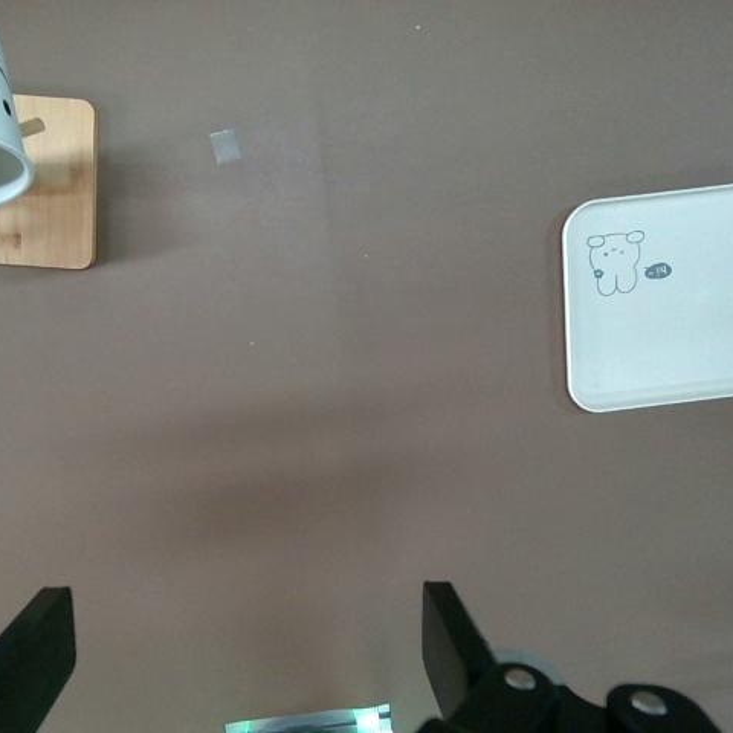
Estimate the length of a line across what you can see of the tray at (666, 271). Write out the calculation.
Physical span ≈ 21.9 cm
Edge pixels: (666, 193), (675, 402)
Apparent span = √((675 − 666)² + (402 − 193)²) = 209 px
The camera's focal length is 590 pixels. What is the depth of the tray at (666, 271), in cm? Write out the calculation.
Depth = focal length × physical span / apparent span = 590 × 21.9 / 209 = 61.8 cm
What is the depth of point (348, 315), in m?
0.608
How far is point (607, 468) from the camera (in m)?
0.642
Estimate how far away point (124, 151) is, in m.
0.576
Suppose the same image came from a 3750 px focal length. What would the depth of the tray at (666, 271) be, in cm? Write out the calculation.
Depth = focal length × physical span / apparent span = 3750 × 21.9 / 209 = 392.9 cm
